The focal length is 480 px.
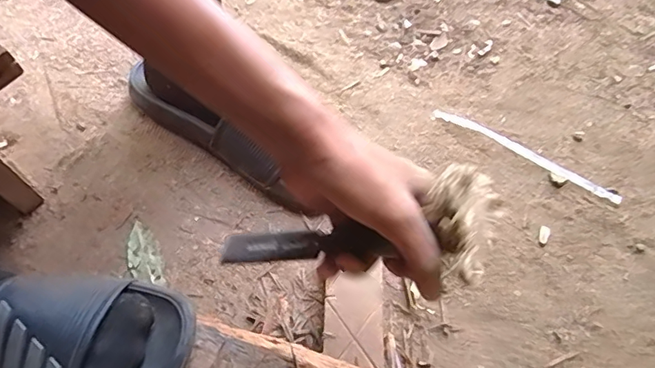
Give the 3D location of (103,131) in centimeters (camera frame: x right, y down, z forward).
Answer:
(-24.6, -5.8, 53.4)

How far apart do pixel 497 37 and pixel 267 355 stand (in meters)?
0.534

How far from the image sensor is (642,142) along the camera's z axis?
22.70 inches

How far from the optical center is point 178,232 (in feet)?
1.595

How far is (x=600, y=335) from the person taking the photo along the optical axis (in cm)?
46.5

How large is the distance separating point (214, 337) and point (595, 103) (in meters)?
0.533

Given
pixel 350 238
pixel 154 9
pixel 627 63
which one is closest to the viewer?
pixel 154 9

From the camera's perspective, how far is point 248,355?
35.6 cm

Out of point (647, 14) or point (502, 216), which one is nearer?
point (502, 216)

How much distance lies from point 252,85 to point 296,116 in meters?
0.030

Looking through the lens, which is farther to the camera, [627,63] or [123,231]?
[627,63]

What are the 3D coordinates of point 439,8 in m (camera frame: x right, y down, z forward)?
(0.161, -0.252, 0.696)

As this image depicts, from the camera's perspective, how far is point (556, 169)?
21.50 inches

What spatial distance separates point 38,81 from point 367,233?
0.470 meters

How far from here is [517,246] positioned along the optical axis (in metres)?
0.501

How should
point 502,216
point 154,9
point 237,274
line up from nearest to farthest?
1. point 154,9
2. point 237,274
3. point 502,216

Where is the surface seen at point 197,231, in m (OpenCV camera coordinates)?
(-0.131, 0.048, 0.488)

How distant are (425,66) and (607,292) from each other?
344 millimetres

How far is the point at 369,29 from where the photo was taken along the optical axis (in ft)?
2.192

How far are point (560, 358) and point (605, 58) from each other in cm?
41.3

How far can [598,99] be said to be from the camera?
2.011 feet

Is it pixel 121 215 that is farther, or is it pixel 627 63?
pixel 627 63

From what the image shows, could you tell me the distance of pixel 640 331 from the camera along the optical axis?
47.1cm
